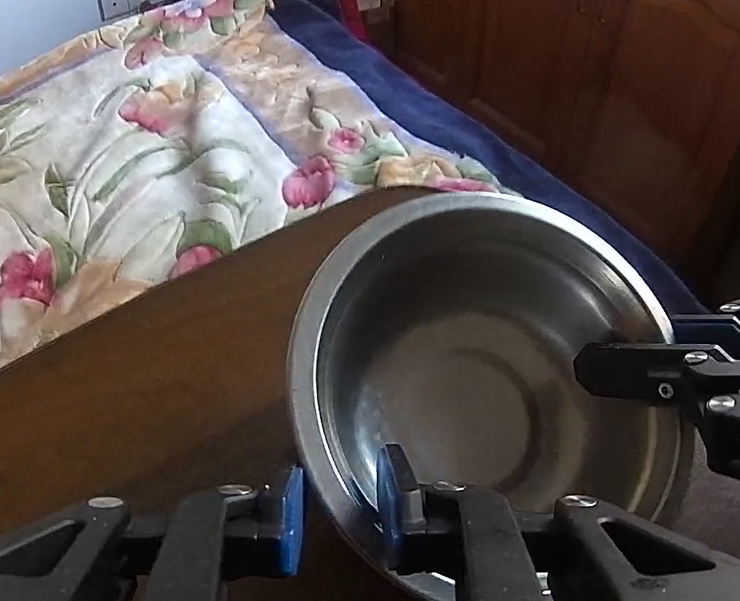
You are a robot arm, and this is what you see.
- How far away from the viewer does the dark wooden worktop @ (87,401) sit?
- 21 cm
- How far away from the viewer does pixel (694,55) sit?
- 91 cm
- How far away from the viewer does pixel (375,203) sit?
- 29 cm
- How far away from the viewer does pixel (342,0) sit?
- 105 cm
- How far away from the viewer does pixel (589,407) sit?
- 19 cm
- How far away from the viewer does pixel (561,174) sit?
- 137 cm
